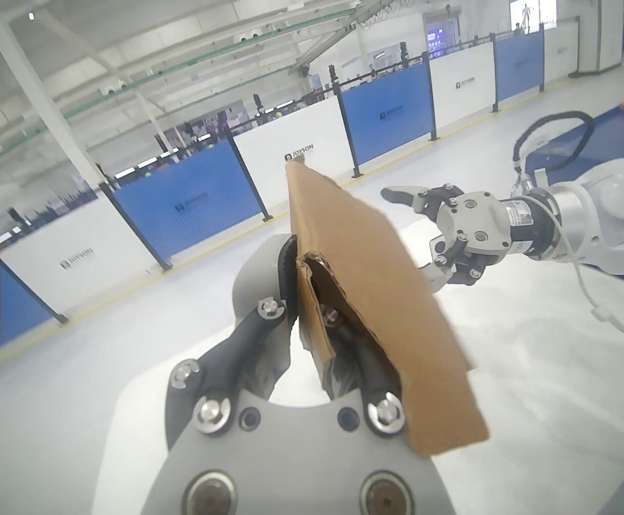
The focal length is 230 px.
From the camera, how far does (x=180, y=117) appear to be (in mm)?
4577

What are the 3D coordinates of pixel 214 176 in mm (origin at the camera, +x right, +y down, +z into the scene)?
(-1104, -1007, 2871)

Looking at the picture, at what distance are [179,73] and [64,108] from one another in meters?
2.107

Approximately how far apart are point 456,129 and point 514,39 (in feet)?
5.362

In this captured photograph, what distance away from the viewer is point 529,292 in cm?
41.2

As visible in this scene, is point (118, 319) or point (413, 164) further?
point (413, 164)

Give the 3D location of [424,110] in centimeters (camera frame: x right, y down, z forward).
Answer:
(175.9, -211.5, 326.3)

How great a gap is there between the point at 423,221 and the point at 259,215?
2.766 metres

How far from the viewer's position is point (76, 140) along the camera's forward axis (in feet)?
9.173

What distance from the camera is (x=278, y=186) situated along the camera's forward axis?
10.427 ft

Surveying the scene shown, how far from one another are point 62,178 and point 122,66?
2205mm

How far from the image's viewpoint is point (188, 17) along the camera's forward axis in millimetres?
3715

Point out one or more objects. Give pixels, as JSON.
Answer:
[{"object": "carton", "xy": [370, 303]}]

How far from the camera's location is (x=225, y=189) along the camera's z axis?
2982 mm

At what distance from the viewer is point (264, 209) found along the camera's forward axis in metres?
3.246

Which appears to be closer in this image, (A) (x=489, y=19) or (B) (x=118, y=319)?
(B) (x=118, y=319)

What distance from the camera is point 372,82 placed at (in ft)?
9.546
